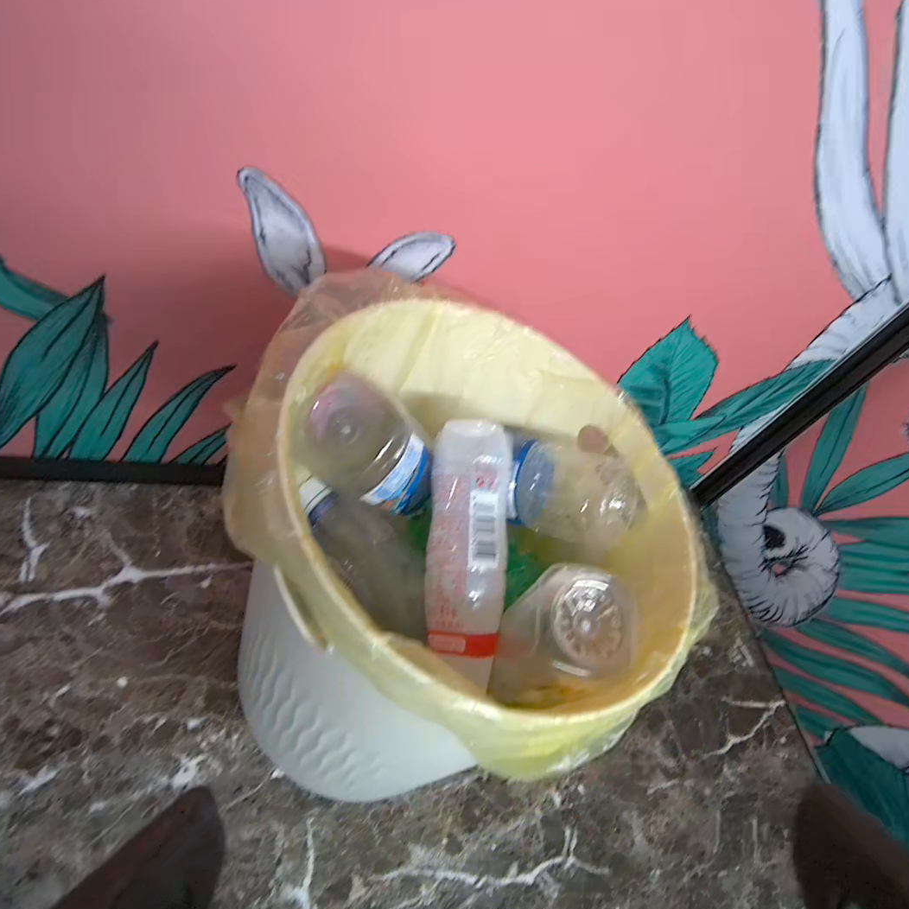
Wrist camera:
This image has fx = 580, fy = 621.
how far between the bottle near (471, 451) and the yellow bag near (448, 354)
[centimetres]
About 7.8cm, straight-line.
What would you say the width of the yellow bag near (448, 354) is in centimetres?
Roughly 26.0cm.
